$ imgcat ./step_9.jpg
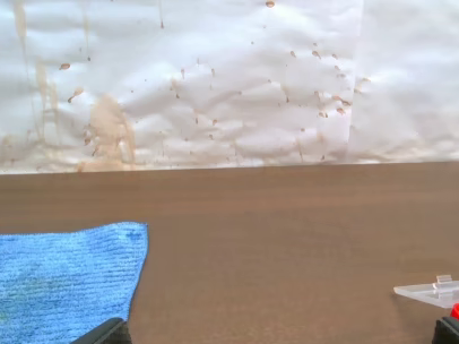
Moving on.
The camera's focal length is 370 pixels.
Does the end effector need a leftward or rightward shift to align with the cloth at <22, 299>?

left

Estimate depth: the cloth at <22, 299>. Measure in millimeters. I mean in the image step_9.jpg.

332 mm

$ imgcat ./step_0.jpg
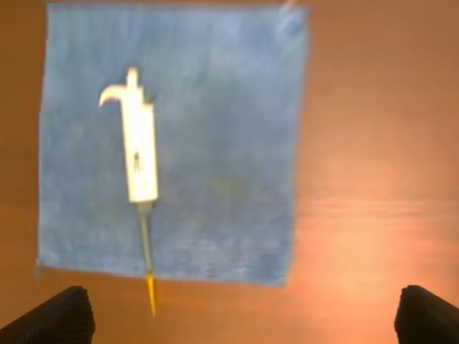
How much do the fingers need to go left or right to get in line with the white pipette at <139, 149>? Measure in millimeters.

left by 125 mm

